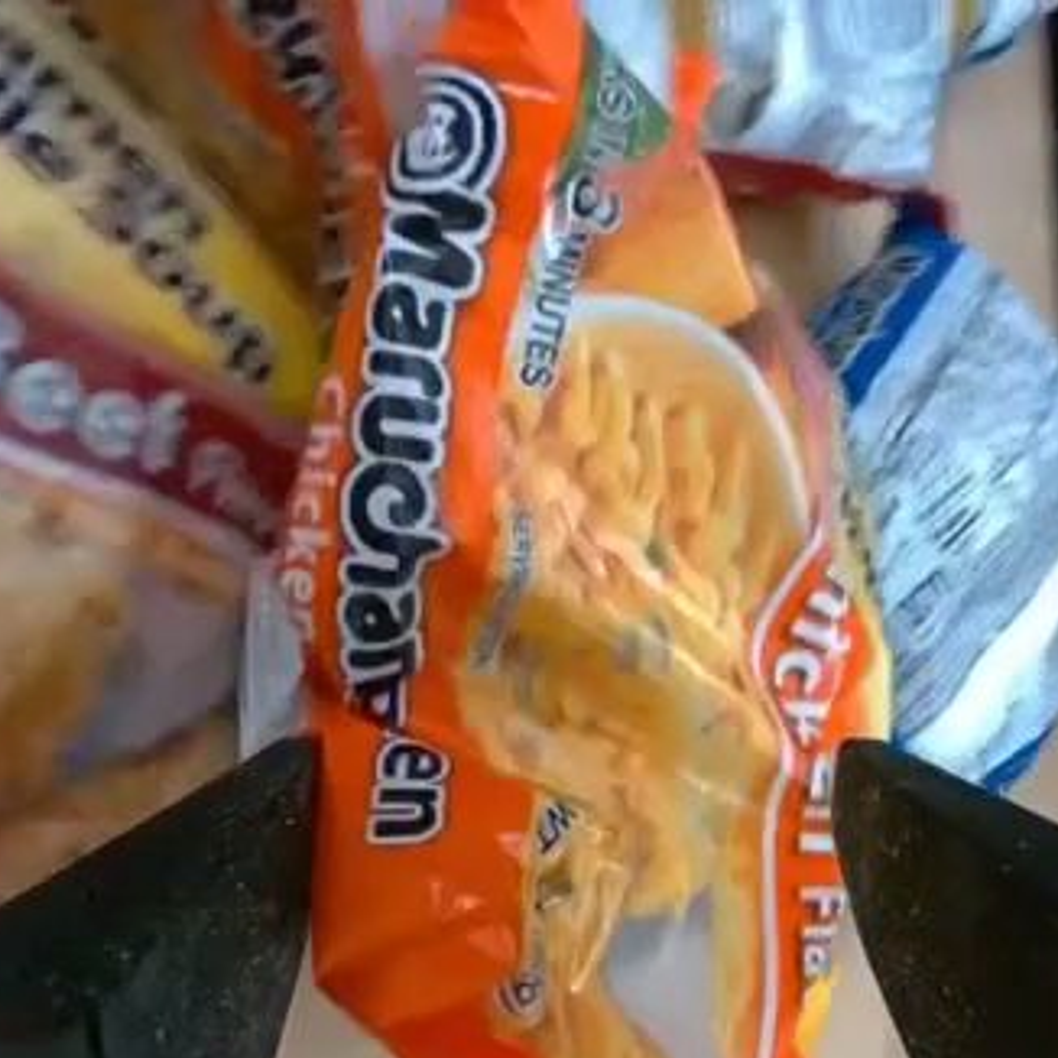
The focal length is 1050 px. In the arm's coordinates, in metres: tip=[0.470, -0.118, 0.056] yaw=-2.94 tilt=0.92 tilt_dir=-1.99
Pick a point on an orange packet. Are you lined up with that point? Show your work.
Orange packet: pixel (582, 618)
Going straight down, the gripper lands at: (573, 777)
Offset right in the image ~ -0.008 m
Offset up in the image ~ 0.013 m
Image right, in the arm's axes = (cos(yaw), sin(yaw)) = (cos(-2.94), sin(-2.94)) = (-0.980, -0.200)
Image up, in the arm's axes = (-sin(yaw), cos(yaw)) = (0.200, -0.980)
Move = offset right * image right + offset up * image up = -0.008 * (-0.980, -0.200) + 0.013 * (0.200, -0.980) = (0.010, -0.011) m
New position = tip + move = (0.470, -0.118) + (0.010, -0.011) = (0.480, -0.129) m
Length of the move = sqrt(0.010**2 + (-0.011)**2) = 0.015 m
Lined up (within 0.02 m)? 0.015 < 0.02, so yes
